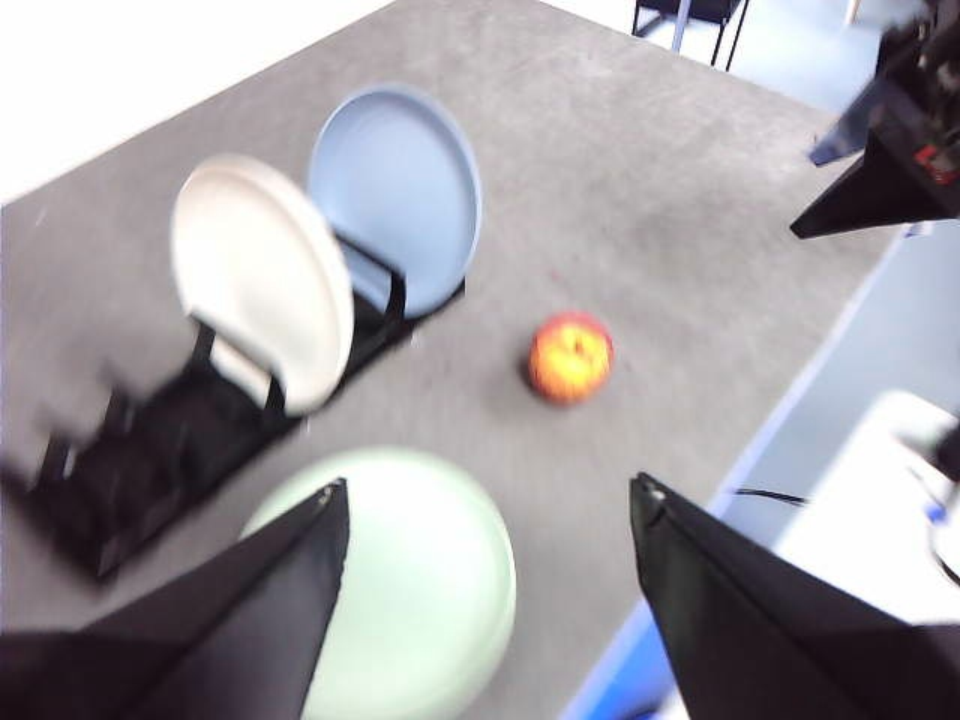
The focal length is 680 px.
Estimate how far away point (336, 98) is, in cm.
89.2
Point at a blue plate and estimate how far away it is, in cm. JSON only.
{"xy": [395, 180], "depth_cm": 62.2}
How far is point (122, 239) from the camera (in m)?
0.716
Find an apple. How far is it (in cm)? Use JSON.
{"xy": [572, 348], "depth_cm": 55.7}
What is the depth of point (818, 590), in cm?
8.8
